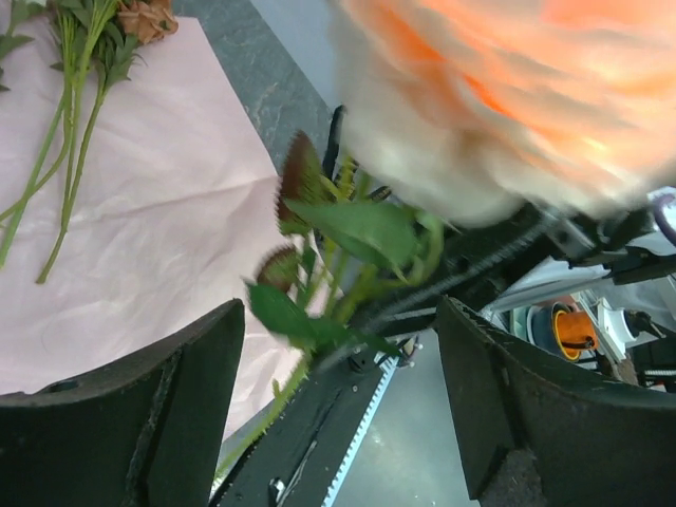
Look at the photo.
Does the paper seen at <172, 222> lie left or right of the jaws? left
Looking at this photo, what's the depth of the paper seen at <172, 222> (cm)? about 47.9 centimetres
